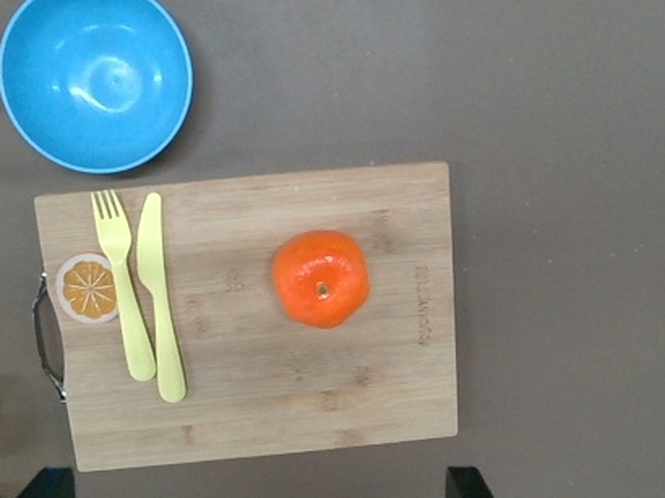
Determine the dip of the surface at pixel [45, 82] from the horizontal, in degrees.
43

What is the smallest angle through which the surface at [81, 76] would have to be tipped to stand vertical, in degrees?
74

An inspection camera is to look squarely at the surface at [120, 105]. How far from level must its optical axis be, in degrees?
83

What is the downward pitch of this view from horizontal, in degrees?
78

